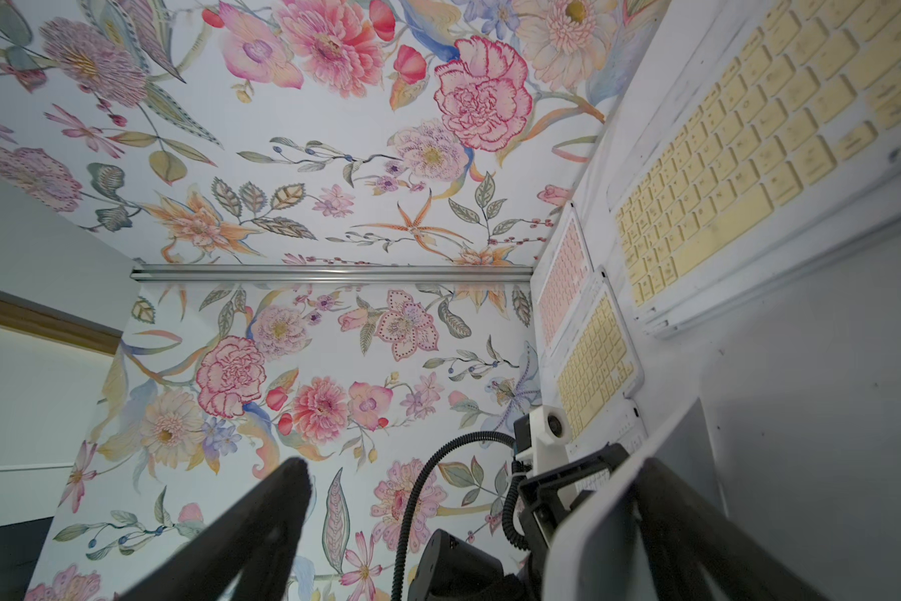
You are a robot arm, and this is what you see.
### Could you tell me how far to the left or right the yellow keypad seen at 598,368 is from the fingers (inches)? Roughly is fine. Answer in a sentence.
Laterally, the yellow keypad seen at 598,368 lies away from the gripper tips by 6 inches right.

### In gripper-forward terms, how far away is the yellow keypad seen at 598,368 from the tips (inches)? Roughly is fine. Answer in a sentence.
Depth-wise, along the approach, the yellow keypad seen at 598,368 lies in front of the fingers by 11 inches.

